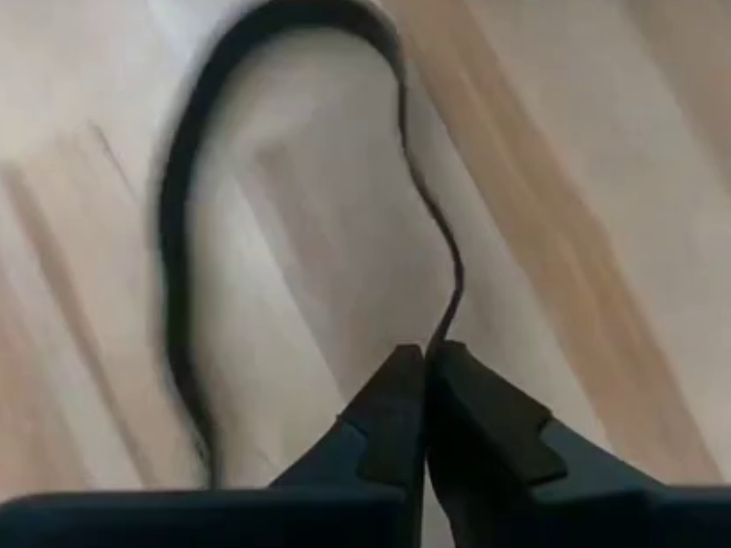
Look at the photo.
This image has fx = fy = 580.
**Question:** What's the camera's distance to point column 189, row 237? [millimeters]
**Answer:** 123 mm

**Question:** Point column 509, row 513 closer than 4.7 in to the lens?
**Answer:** yes

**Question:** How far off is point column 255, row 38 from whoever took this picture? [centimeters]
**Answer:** 12.3 cm

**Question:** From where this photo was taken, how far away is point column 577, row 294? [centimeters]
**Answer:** 11.6 cm

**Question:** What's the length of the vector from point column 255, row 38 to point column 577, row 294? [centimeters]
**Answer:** 8.6 cm

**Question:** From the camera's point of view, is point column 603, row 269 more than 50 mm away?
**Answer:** yes

